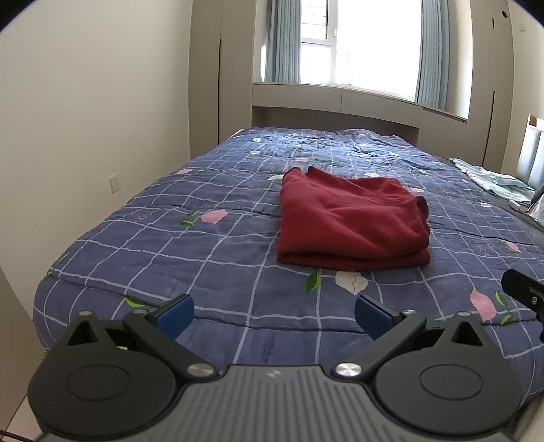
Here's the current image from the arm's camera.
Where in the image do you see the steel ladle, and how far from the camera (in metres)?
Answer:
I can't find the steel ladle in this picture.
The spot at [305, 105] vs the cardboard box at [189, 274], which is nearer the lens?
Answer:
I can't tell, because I don't see any cardboard box.
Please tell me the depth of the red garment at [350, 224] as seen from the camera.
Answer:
It's 0.32 meters away.
